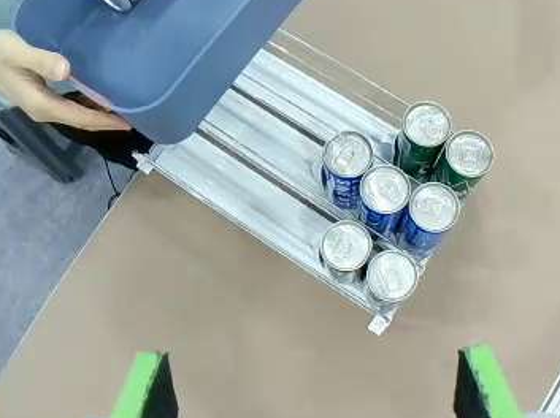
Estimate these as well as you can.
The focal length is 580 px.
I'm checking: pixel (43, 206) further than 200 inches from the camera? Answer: No.
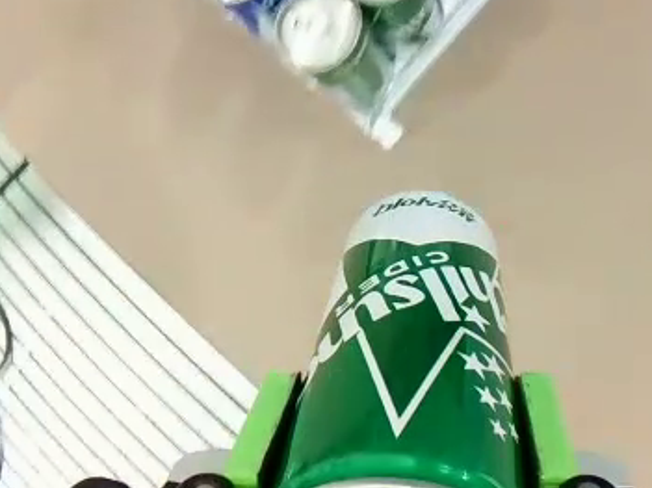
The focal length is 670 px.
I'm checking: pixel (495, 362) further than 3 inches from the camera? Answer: Yes.
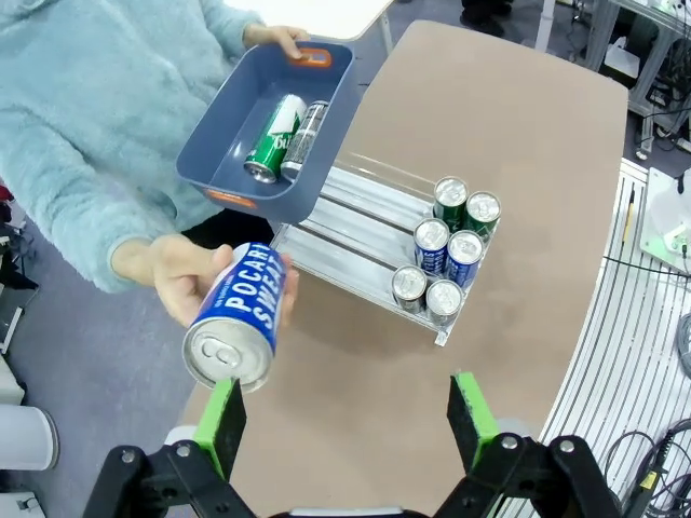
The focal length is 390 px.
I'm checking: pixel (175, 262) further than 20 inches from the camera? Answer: No.
